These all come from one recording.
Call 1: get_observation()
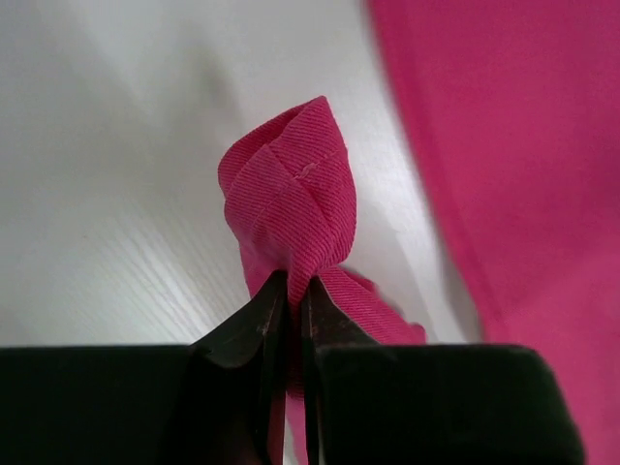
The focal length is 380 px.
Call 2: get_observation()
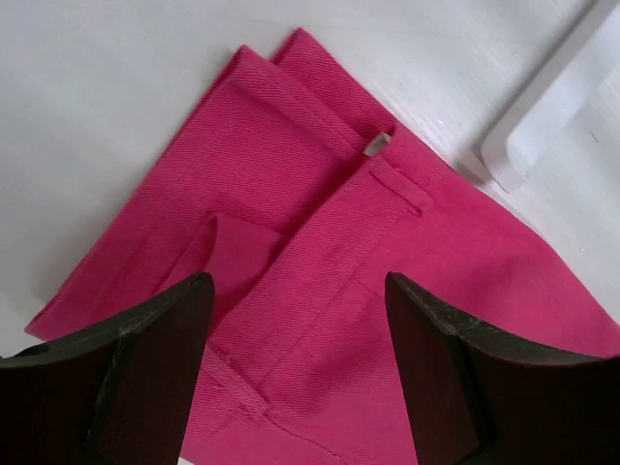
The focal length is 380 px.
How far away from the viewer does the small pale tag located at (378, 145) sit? Around 217 millimetres.
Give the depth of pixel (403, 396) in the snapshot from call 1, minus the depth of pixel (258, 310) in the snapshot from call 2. -177 millimetres.
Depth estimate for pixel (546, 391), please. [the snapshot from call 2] Around 49 millimetres.
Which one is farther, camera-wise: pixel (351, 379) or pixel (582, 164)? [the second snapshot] Pixel (582, 164).
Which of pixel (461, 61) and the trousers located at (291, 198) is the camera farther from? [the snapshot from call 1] Pixel (461, 61).
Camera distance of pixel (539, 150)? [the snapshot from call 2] Around 238 millimetres.
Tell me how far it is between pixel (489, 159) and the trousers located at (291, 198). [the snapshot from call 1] Around 149 millimetres.
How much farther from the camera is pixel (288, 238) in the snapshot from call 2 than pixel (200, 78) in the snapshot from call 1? 42 millimetres.
